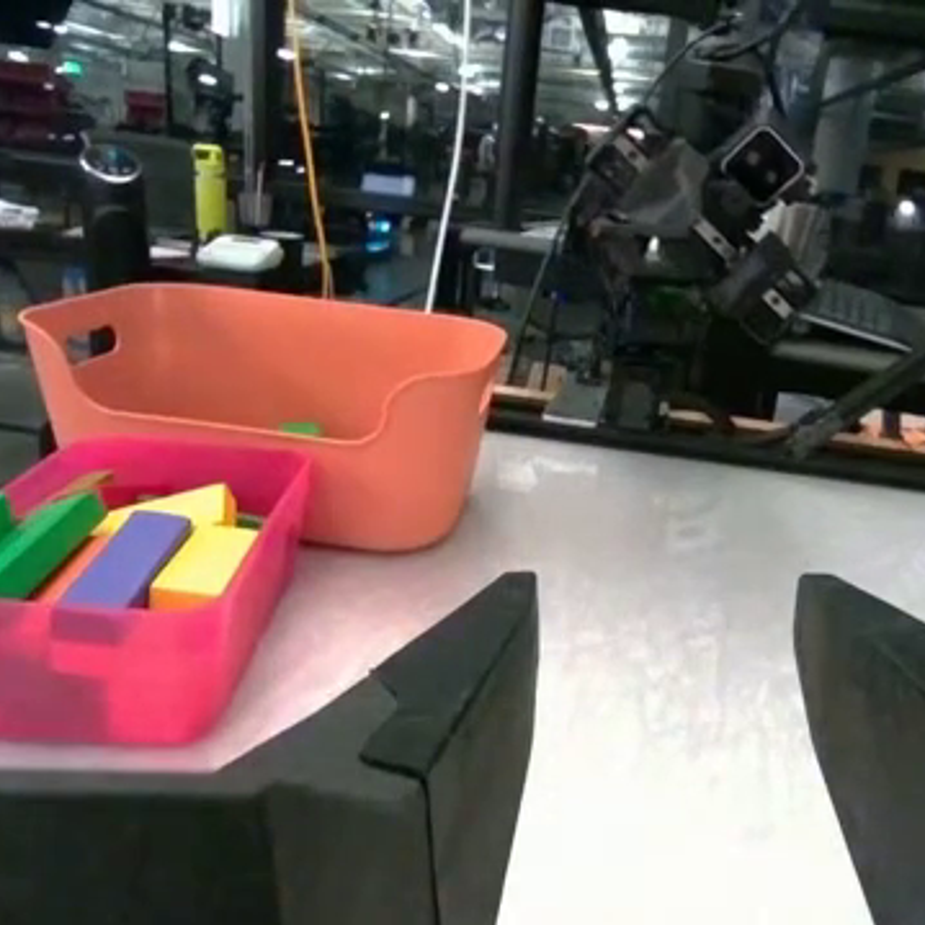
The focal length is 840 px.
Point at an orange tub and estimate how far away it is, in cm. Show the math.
Position in the image: (382, 465)
Opposite edges: (36, 384), (478, 442)
Size in pixels = sqrt((478 - 36)**2 + (442 - 384)**2) = 446 px
Real size ~ 25.3 cm
Depth = focal length * real size / size in pixels = 840 * 25.3 / 446 = 47.7 cm
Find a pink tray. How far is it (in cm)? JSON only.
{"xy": [76, 655], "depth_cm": 30.4}
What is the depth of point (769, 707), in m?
0.410
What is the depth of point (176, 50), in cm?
299.4
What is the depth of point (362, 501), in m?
0.484
